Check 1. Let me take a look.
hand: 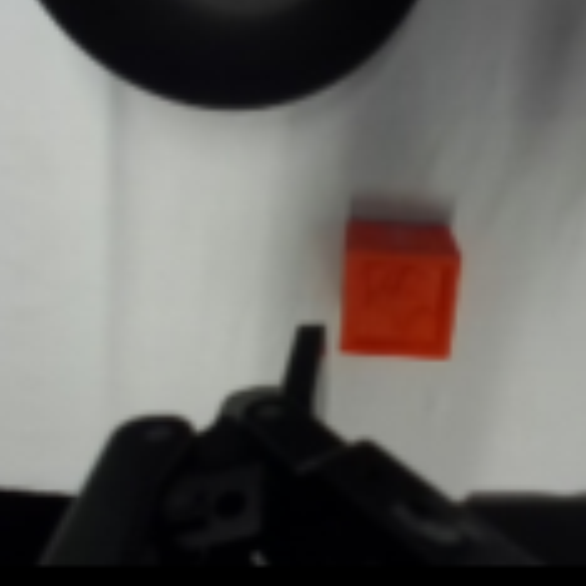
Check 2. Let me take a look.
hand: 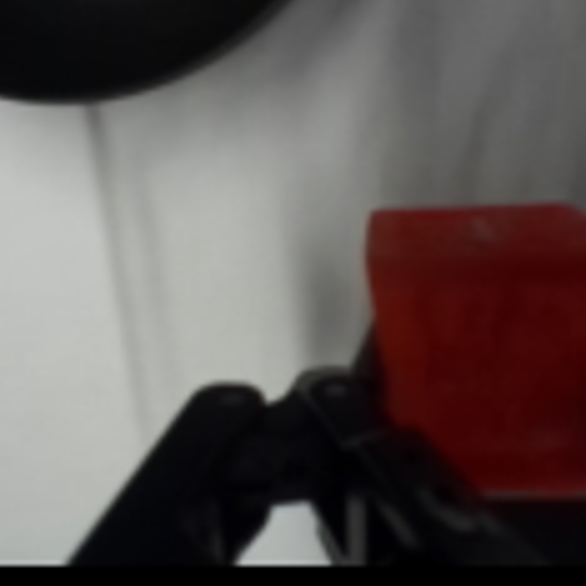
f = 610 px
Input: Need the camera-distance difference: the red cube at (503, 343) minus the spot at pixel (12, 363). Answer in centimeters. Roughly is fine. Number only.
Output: -15
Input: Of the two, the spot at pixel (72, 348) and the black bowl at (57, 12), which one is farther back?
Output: spot at pixel (72, 348)
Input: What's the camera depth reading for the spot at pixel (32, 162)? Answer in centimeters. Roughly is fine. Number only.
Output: 24
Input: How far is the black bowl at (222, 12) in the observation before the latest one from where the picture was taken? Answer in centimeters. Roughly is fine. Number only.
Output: 30
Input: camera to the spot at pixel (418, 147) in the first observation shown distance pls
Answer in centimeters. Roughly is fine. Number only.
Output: 31
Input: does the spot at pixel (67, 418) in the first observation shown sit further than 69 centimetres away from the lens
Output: no
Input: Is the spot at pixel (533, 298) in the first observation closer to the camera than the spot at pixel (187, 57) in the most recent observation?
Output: no
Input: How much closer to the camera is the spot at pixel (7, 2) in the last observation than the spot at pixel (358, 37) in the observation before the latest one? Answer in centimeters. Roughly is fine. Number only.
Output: 5
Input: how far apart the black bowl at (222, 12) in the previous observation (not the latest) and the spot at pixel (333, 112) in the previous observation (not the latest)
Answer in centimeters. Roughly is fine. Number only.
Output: 7
